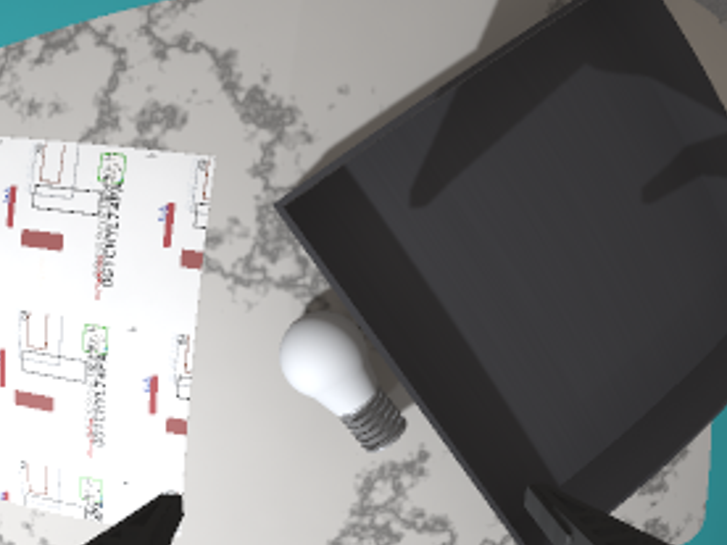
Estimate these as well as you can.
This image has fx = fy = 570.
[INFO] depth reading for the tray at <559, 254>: 29.6 cm
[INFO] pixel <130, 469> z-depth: 27.8 cm
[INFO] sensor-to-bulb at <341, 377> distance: 24.8 cm
